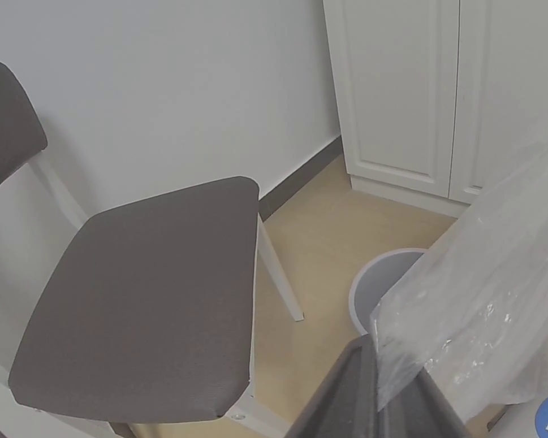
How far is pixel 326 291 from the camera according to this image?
0.821 meters

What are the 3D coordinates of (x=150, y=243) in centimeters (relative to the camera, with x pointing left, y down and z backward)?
(18.8, 3.8, -45.1)

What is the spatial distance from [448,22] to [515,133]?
325 mm

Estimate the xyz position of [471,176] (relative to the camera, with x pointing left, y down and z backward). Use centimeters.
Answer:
(-56.2, -12.0, -70.6)

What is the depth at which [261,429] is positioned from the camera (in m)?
0.345

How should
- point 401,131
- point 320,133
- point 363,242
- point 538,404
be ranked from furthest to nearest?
point 320,133
point 363,242
point 401,131
point 538,404

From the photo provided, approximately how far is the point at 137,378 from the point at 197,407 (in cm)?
7.4

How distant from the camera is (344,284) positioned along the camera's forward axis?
815mm

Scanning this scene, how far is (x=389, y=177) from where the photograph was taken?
0.944 meters

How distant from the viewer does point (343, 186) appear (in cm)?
117.0

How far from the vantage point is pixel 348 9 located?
670 mm

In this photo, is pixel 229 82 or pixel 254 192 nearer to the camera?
pixel 254 192

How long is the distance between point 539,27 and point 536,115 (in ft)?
0.696

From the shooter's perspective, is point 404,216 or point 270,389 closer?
point 270,389

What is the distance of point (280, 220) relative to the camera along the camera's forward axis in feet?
3.677

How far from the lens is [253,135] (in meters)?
0.981

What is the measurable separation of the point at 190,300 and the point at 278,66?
2.841ft

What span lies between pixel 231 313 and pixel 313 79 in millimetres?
1016

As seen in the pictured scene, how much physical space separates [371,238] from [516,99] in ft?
1.976

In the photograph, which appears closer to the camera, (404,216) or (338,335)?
(338,335)

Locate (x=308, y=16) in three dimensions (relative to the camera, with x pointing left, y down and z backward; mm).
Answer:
(-83, -746, -944)

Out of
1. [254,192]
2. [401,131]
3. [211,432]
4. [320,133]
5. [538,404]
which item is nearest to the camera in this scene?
[538,404]

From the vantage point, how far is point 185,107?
0.789 meters
